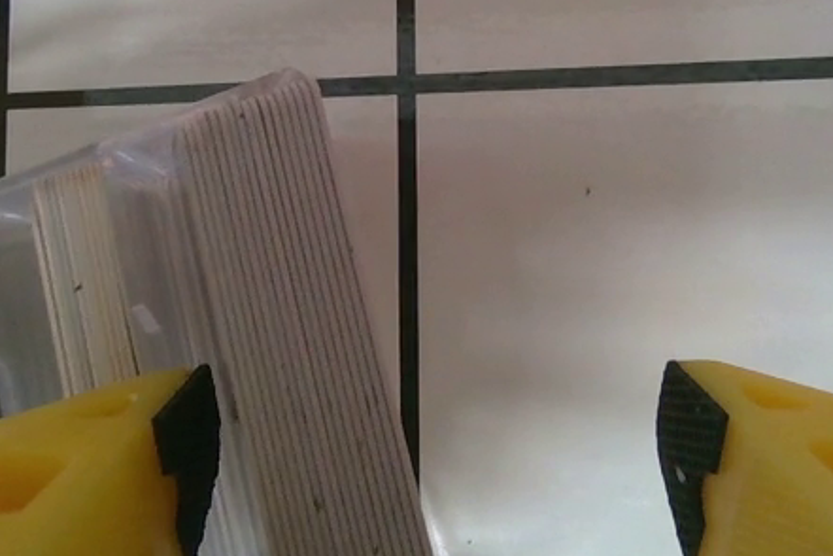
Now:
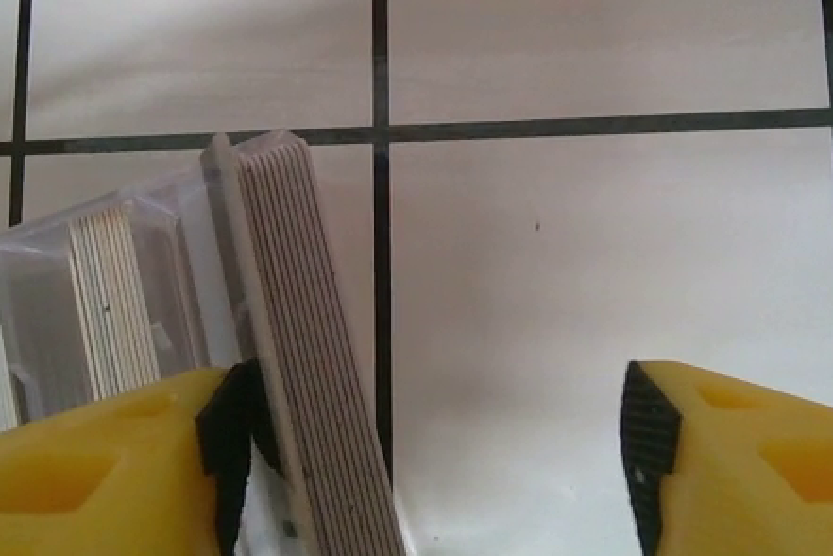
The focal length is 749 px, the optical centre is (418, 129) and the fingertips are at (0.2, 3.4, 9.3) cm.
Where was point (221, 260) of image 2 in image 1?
[214, 228]
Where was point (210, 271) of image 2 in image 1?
[204, 241]
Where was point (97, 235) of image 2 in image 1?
[66, 200]
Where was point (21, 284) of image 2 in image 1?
out of view
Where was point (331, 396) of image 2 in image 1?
[343, 386]
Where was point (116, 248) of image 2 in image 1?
[89, 215]
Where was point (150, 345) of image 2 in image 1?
[130, 329]
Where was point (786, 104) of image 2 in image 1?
out of view
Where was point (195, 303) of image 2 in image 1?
[191, 279]
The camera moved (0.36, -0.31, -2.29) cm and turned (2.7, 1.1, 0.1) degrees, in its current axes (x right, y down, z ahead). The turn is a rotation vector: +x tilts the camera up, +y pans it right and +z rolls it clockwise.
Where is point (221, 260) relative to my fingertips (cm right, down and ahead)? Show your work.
Same point in image 1: (214, 228)
Lens distortion: small
Without the rotation = (214, 228) rotated by (-2.7, -1.1, -0.1) degrees = (197, 265)
Parallax in x = 197 - 221 = -24 px
Pixels from centre = 197 - 418 = -221 px
Depth = (focal length × move right - pixels from centre × move ahead) / parallax = (749 × 0.36 - (-221) × (-2.29)) / (-24) = (269.64 - 506.09) / (-24) = -236.45 / (-24) = 9.9 cm
Right of the camera = (x - centre x) × depth / focal length = (221 - 418) × 9.9 / 749 = -2.6 cm
Down from the camera = (y - centre y) × depth / focal length = (260 - 129) × 9.9 / 749 = 1.7 cm
Offset = (right, down, depth) - fingertips = (-2.6, 1.7, 9.9) - (0.2, 3.4, 9.3) = (-2.8, -1.7, 0.6) cm
If I closed now, would that point be between the fingertips? maybe
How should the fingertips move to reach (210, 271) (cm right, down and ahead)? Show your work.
Same point in image 1: (204, 241)
Lens distortion: small
Without the rotation = (204, 241) rotated by (-2.7, -1.1, -0.1) degrees = (187, 279)
Parallax in x = 187 - 210 = -23 px
Pixels from centre = 187 - 418 = -231 px
Depth = (focal length × move right - pixels from centre × move ahead) / parallax = (749 × 0.36 - (-231) × (-2.29)) / (-23) = (269.64 - 528.99) / (-23) = -259.35 / (-23) = 11.3 cm
Right of the camera = (x - centre x) × depth / focal length = (210 - 418) × 11.3 / 749 = -3.1 cm
Down from the camera = (y - centre y) × depth / focal length = (271 - 129) × 11.3 / 749 = 2.1 cm
Offset = (right, down, depth) - fingertips = (-3.1, 2.1, 11.3) - (0.2, 3.4, 9.3) = (-3.3, -1.3, 2.0) cm
If I closed now, would that point be between the fingertips? no
